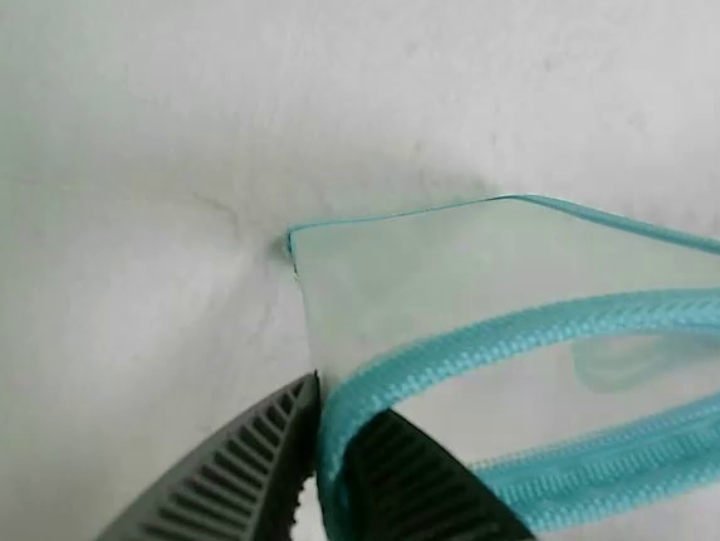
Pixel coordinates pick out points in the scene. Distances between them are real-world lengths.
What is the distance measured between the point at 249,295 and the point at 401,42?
0.158 m

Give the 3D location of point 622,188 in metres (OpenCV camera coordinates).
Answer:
(0.137, -0.043, 0.300)

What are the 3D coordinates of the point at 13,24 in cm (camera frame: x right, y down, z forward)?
(-19.1, -13.5, 31.0)

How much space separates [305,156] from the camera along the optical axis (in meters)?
0.302

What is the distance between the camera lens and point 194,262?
0.298m

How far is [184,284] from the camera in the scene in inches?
11.69

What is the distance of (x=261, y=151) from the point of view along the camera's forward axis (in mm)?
303

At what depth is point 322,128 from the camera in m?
0.303

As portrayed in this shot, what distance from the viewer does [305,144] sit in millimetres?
303

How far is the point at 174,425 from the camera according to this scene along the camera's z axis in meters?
0.290

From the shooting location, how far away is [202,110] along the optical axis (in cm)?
30.5

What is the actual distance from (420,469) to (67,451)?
0.257 m

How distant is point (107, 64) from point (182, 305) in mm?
137

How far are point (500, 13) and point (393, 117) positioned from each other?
81 millimetres

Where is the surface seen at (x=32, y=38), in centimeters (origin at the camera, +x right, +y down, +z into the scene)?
(-18.0, -12.7, 30.9)

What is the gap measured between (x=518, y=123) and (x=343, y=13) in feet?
0.366

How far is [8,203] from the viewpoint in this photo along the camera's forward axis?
0.990 feet

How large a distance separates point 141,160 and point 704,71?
304mm
